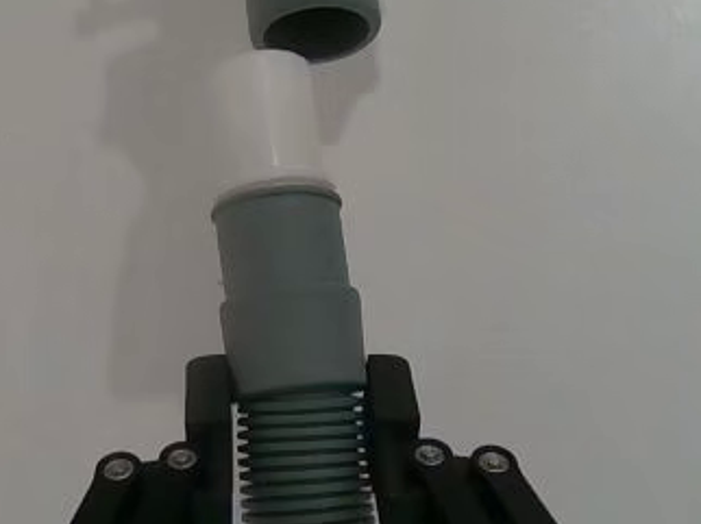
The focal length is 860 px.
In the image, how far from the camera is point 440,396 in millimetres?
227

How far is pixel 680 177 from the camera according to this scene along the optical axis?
24.0 centimetres

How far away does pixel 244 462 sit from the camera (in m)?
0.152

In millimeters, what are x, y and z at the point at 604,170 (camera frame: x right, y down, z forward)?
(68, -25, 241)

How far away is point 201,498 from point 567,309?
4.92 inches

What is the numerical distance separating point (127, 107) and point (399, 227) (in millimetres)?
89

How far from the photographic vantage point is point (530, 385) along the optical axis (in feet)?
0.743

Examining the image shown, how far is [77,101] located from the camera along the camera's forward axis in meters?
0.255

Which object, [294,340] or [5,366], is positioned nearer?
[294,340]

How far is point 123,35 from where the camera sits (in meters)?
0.260

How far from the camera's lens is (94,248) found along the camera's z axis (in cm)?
24.2

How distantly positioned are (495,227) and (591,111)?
4.3cm

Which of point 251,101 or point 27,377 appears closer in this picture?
point 251,101

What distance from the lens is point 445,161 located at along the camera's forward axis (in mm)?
244

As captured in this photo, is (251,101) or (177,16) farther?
(177,16)

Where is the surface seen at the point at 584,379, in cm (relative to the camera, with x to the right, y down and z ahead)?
(6.0, 3.0, 22.6)

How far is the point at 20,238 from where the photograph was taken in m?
0.245

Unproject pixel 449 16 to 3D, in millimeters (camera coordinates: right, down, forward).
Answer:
(28, -72, 256)

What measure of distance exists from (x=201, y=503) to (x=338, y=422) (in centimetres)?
2.8

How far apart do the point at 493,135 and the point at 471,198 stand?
0.020 meters

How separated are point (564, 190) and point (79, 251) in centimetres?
13.7
